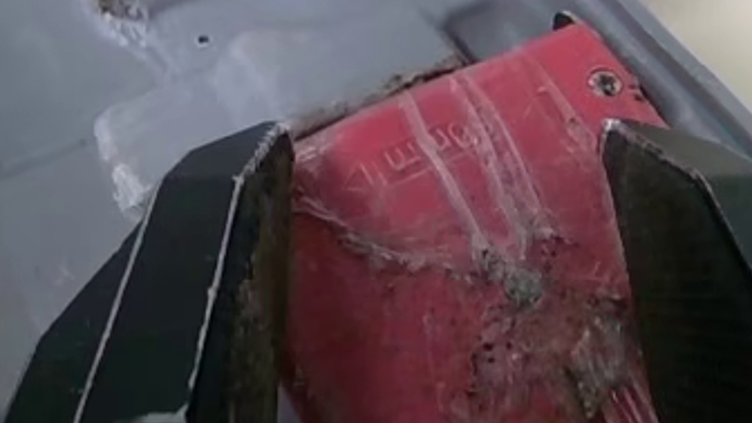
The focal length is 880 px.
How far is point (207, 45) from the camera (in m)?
0.133
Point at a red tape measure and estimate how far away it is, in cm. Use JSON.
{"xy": [486, 280], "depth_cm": 9.8}
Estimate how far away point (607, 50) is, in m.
0.120
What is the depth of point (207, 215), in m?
0.086
